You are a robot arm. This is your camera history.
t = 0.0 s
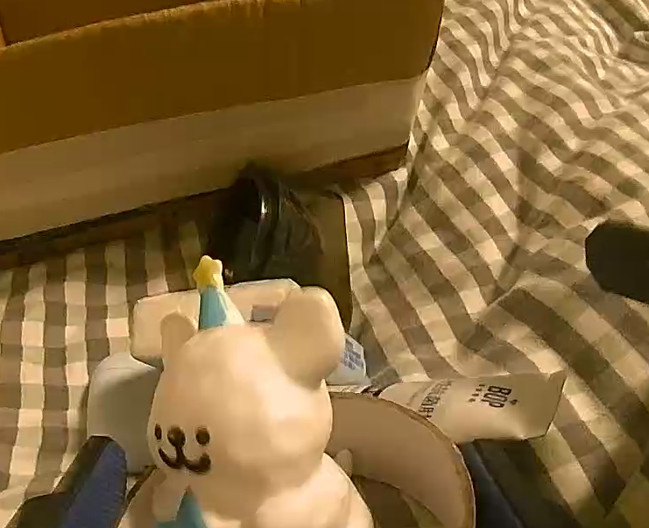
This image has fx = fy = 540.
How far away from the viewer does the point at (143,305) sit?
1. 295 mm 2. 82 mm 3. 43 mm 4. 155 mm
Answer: 4.
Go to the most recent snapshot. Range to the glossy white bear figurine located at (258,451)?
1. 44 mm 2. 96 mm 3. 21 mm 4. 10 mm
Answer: 2.
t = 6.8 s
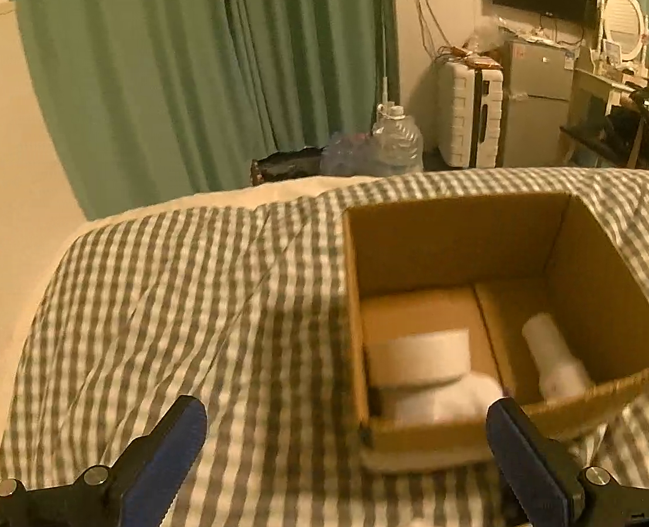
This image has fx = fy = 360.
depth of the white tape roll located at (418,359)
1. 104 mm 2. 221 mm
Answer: 2.
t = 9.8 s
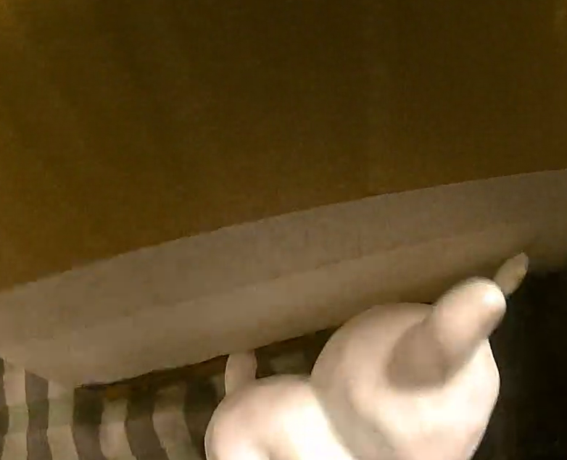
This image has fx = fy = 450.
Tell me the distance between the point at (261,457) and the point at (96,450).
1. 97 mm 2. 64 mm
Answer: 2.
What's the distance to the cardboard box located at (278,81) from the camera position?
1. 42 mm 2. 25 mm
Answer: 1.
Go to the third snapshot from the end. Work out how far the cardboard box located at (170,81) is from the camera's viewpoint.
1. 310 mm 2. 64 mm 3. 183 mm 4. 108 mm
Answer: 3.
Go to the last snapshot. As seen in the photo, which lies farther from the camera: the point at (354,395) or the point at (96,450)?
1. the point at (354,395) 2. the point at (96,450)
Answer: 2.
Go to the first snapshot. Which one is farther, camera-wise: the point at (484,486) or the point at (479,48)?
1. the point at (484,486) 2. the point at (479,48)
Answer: 2.
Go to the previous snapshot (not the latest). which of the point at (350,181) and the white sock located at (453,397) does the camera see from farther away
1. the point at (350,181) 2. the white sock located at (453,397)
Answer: 1.
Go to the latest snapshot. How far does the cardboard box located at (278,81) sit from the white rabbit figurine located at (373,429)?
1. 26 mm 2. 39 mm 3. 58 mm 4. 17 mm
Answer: 3.
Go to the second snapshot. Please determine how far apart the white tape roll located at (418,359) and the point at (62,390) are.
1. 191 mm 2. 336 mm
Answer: 2.
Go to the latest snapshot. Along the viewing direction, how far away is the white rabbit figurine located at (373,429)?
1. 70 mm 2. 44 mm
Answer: 1.
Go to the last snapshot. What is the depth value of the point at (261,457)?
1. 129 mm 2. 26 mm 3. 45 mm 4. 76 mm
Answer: 4.
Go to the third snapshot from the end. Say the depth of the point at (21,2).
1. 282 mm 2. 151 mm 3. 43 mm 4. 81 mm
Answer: 1.
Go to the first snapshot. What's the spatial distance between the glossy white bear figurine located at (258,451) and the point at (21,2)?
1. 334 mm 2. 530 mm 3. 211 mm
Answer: 1.
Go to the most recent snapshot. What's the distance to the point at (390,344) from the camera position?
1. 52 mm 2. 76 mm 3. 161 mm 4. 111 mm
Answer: 2.
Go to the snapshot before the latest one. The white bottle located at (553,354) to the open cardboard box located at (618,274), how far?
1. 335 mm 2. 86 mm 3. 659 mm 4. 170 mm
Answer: 2.
